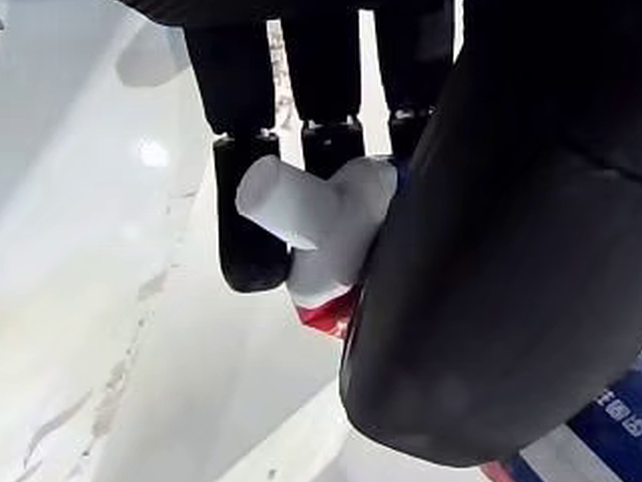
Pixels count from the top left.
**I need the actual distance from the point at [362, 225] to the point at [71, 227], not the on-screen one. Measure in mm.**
122

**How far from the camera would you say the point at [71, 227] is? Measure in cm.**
20.0

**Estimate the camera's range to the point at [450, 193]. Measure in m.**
0.063

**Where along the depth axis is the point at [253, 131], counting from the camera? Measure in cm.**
13.5

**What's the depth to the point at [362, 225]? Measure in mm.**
114

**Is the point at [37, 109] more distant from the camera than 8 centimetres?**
yes

